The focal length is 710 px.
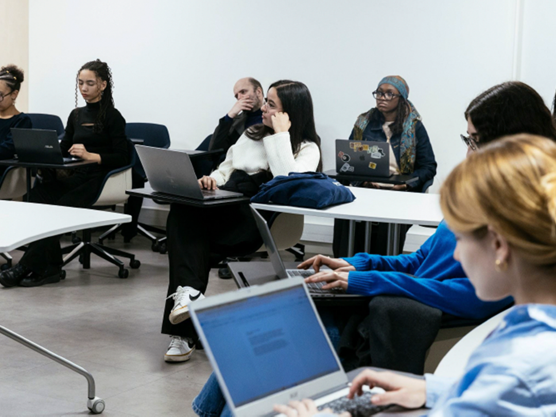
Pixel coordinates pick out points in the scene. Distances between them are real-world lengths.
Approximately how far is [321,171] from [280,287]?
8.60 feet

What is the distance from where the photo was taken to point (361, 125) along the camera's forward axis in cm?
468

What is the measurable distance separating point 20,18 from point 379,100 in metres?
3.78

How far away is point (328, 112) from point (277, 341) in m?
4.47

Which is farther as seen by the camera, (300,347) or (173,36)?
(173,36)

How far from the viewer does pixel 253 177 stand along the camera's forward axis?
11.2 ft

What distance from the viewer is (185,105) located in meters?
5.93

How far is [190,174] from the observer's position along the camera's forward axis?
116 inches

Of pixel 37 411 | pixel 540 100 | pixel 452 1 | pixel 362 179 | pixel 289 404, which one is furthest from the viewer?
pixel 452 1

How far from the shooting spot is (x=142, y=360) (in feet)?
9.85

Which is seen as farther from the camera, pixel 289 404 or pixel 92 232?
pixel 92 232

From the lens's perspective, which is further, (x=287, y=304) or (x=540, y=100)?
(x=540, y=100)

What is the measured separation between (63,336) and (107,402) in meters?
0.81

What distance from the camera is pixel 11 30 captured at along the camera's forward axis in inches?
256

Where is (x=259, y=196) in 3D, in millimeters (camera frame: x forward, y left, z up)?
(2857, 76, 49)

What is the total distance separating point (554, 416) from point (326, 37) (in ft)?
15.8

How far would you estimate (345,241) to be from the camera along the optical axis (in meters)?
3.56

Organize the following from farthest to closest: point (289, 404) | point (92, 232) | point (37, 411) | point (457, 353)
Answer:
point (92, 232)
point (37, 411)
point (457, 353)
point (289, 404)

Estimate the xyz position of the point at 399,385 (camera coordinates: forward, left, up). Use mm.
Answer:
(1084, -185, -270)

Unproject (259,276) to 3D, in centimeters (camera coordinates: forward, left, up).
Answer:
(198, 5, -19)

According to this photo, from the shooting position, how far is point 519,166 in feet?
2.71

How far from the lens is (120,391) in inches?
104

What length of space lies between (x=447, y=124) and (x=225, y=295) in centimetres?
431
